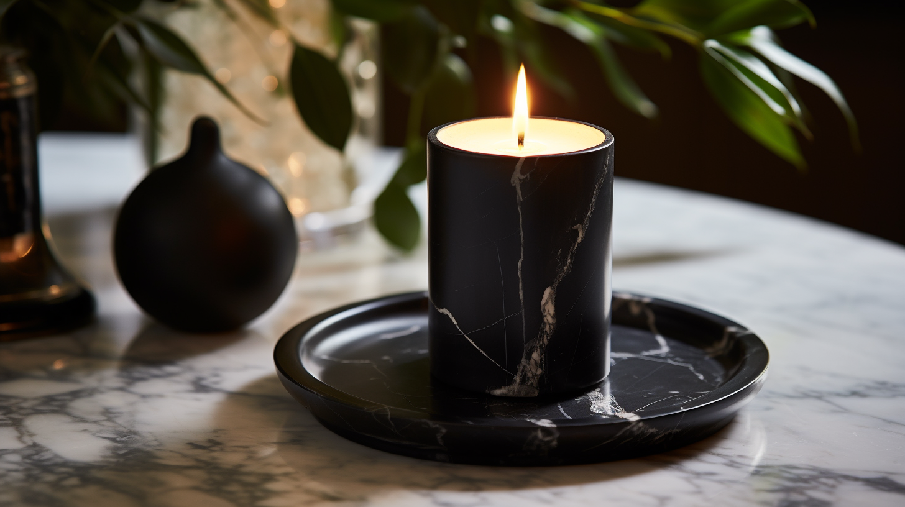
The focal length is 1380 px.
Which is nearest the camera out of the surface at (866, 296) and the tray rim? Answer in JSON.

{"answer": "tray rim"}

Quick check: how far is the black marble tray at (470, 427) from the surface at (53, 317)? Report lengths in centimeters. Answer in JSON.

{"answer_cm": 27.4}

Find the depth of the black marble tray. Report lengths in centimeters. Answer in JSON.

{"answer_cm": 53.7}

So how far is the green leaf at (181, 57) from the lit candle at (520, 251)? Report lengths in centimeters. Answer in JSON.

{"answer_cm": 21.7}

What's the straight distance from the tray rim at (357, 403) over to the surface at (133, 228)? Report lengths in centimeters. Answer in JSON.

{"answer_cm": 18.9}

